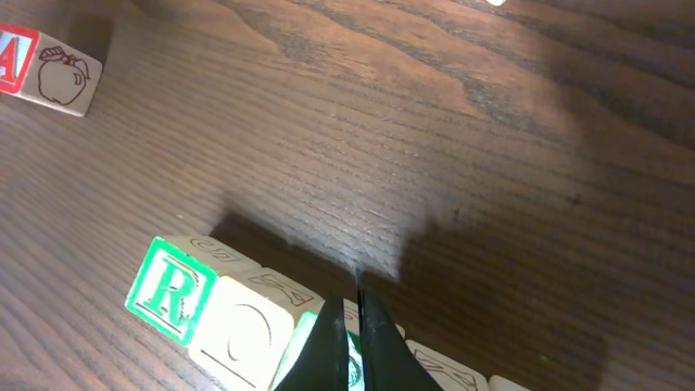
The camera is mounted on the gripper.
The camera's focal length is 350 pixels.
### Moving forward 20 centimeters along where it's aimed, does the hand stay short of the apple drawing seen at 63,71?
no

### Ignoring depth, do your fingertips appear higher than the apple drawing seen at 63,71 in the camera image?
no

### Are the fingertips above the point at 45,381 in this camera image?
yes

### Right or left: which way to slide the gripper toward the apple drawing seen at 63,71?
left

